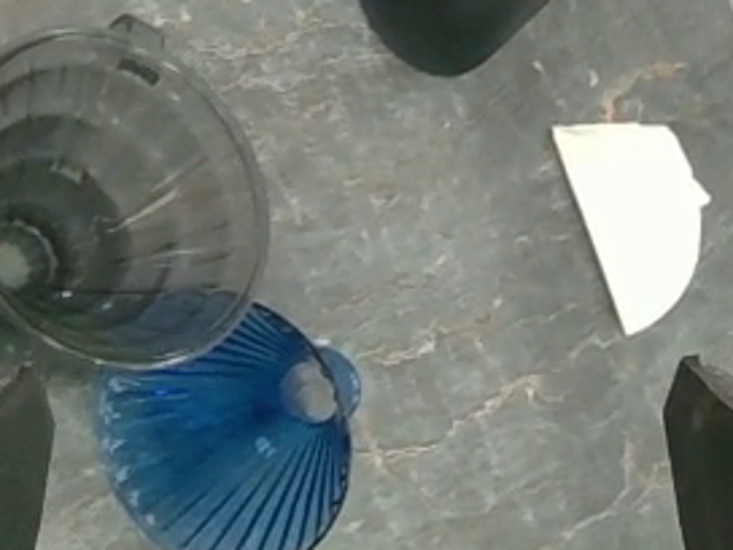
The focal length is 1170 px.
> Quick sanity check: point <1, 165> more than 30 cm out from the camera?
A: No
B: Yes
B: Yes
> Give the depth of point <437, 540> relative to the camera.
A: 79.9 cm
B: 30.4 cm
C: 49.3 cm
D: 18.7 cm
C: 49.3 cm
> Order point <712, 60> and point <518, 141> by distance to the camera: which is closest?
A: point <518, 141>
B: point <712, 60>
A: point <518, 141>
> Between point <394, 60> and point <1, 165>, how far is it?
A: 6.3 cm
B: 12.2 cm
C: 3.2 cm
D: 24.0 cm
D: 24.0 cm
> Out of point <394, 60> and point <680, 233>, which is closer in?
A: point <394, 60>
B: point <680, 233>
A: point <394, 60>
